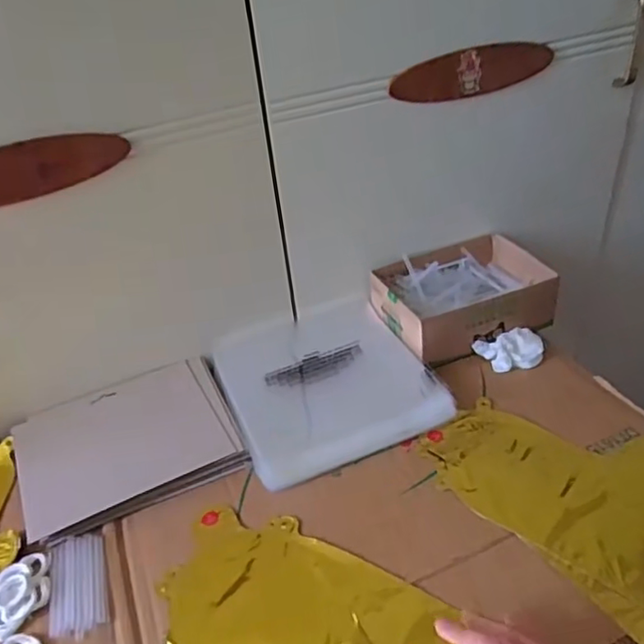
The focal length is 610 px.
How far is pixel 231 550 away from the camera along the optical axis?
518 millimetres

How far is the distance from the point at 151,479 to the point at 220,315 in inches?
8.39

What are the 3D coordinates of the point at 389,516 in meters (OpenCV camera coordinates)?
(0.060, 0.173, 0.538)

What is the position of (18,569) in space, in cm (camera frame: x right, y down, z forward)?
(-25.4, 20.7, 50.6)

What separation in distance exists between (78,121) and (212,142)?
0.162 m

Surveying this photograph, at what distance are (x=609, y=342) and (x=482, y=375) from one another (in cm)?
95.9

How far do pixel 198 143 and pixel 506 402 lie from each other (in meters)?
0.450

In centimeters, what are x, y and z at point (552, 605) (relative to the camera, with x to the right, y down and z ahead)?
(17.2, 21.2, 45.3)

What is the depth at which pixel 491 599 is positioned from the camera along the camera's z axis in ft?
1.524

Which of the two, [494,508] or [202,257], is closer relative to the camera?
[494,508]

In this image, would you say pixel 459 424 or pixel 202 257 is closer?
pixel 459 424

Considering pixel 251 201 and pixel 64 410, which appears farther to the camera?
pixel 251 201

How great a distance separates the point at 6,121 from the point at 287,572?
1.820 ft

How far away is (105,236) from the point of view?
67.4 centimetres

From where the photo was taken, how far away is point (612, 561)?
1.563ft

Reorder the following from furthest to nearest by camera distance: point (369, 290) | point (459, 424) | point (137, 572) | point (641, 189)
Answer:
point (641, 189) > point (369, 290) > point (459, 424) > point (137, 572)

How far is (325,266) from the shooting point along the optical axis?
0.745m

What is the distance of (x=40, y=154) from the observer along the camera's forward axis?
0.537 meters

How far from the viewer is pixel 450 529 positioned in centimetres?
51.7

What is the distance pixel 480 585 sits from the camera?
0.474 metres

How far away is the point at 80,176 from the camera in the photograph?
1.817ft

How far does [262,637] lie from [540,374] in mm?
393

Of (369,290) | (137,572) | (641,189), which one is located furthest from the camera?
(641,189)
